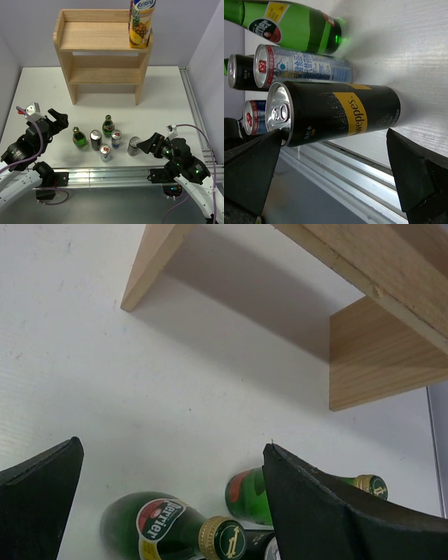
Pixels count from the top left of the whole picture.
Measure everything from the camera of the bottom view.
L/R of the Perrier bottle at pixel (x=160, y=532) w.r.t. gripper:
left
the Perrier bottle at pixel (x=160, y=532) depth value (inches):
9.5
